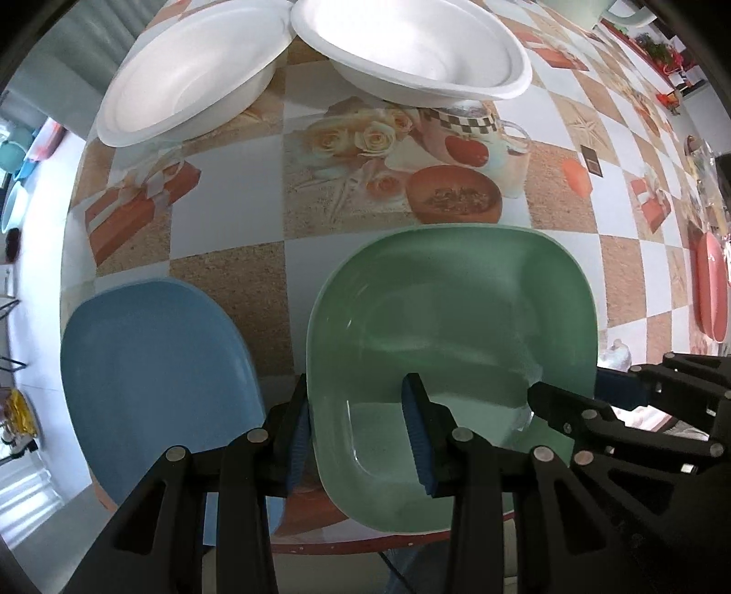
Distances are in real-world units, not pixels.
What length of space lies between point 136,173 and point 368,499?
22.5 centimetres

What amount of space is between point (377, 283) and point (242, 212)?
0.241 ft

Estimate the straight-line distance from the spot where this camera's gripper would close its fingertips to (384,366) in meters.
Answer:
0.015

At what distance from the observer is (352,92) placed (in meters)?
0.124

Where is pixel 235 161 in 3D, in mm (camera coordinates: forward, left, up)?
(120, 64, 77)

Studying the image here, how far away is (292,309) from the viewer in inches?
4.97

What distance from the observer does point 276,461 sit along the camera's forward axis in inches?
2.73

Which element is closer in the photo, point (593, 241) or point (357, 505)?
point (357, 505)

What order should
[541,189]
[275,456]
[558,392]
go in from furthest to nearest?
[541,189] → [558,392] → [275,456]

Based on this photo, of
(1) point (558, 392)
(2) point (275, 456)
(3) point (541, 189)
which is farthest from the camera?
(3) point (541, 189)

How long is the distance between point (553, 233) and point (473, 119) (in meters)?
0.082

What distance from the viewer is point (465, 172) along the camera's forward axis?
13.0 cm

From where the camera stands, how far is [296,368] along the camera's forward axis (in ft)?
0.418

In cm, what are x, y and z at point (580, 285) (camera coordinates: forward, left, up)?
(10.7, -10.9, 1.3)

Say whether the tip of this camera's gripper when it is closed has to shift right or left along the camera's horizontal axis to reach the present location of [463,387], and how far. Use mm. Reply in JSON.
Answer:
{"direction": "right", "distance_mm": 52}

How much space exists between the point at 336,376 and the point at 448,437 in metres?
0.061

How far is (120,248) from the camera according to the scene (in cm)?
11.7

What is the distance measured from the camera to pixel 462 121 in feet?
0.416

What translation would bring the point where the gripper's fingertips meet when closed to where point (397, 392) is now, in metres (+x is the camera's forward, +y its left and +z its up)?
(0.001, -0.019, -0.005)

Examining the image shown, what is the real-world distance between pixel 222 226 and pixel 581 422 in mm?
186

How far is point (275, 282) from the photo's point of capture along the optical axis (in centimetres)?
12.5

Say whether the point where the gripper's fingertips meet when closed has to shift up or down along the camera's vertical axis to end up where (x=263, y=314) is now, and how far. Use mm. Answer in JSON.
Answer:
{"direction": "up", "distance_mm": 33}

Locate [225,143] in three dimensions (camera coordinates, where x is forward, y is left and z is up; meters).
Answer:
(0.119, 0.072, 0.091)

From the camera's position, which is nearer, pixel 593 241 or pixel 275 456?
pixel 275 456

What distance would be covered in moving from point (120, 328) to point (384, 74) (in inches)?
7.45

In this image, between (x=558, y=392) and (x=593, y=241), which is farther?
(x=593, y=241)

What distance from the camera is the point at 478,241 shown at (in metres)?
0.117
